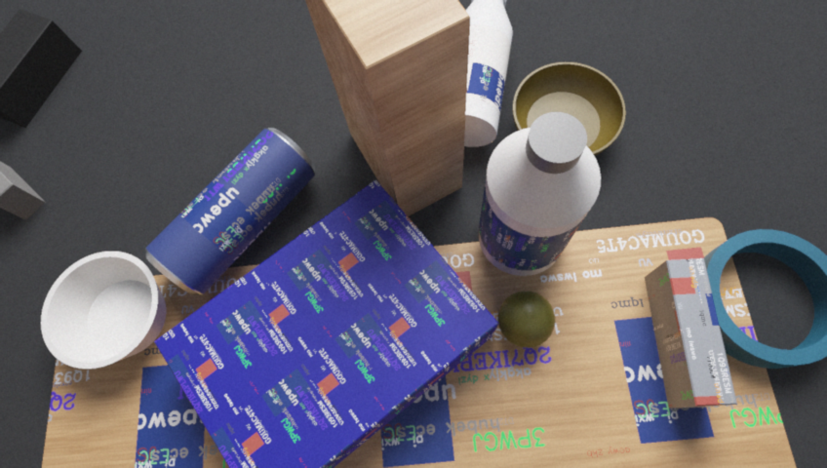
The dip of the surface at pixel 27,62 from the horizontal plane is 90°.
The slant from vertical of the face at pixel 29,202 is 0°.
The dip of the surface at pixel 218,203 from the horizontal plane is 6°.
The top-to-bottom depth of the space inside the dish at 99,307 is 30 millimetres.
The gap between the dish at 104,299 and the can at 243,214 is 5 millimetres.
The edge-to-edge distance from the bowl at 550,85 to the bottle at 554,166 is 26 millimetres.
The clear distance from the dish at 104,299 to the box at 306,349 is 19 millimetres.
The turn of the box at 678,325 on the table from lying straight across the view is 88°.
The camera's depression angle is 70°.
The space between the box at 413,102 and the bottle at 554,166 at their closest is 28 millimetres.
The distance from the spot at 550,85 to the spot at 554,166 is 202 millimetres.
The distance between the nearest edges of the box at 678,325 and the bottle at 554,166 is 62 millimetres.
